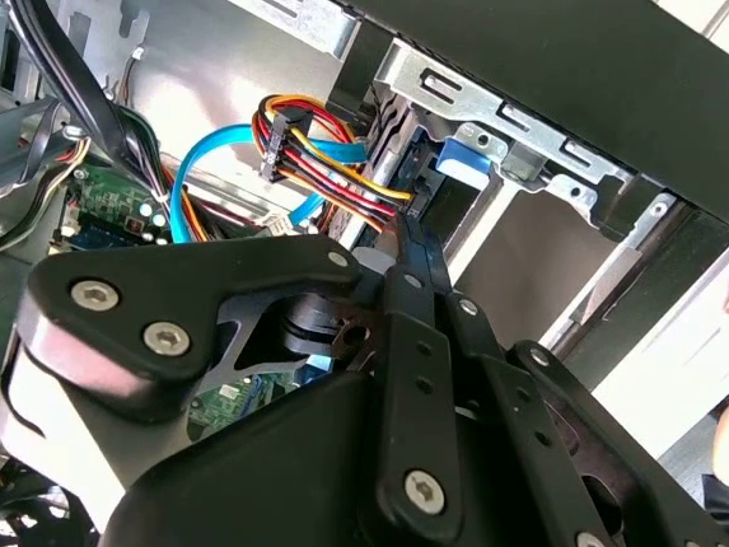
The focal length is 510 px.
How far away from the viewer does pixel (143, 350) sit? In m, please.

0.068

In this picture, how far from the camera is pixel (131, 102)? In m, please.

0.304

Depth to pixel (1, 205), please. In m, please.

0.326

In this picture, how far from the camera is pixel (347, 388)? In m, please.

0.085

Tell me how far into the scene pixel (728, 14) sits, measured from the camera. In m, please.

0.276

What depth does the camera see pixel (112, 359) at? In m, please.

0.066

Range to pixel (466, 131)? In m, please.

0.153

